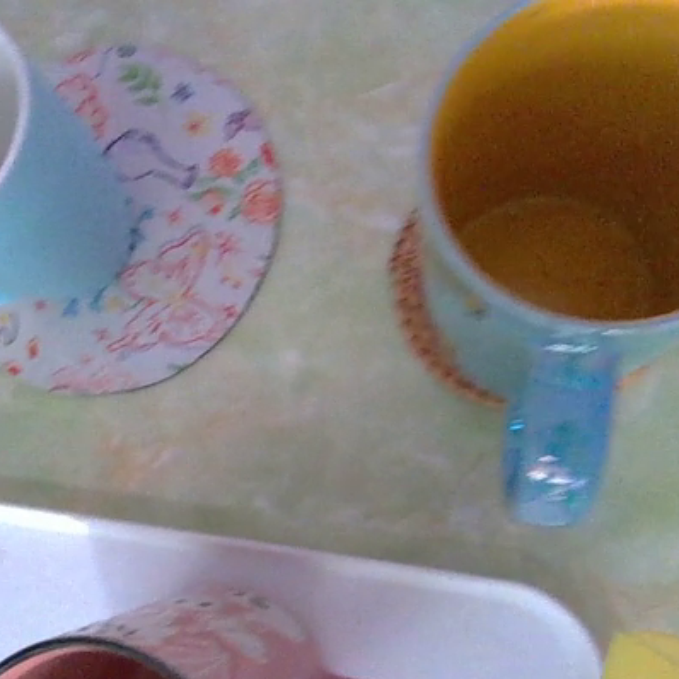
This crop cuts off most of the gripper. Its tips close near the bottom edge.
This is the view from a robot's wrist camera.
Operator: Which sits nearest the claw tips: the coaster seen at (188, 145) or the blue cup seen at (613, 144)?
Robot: the blue cup
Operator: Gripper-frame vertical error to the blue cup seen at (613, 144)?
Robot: up: 62 mm
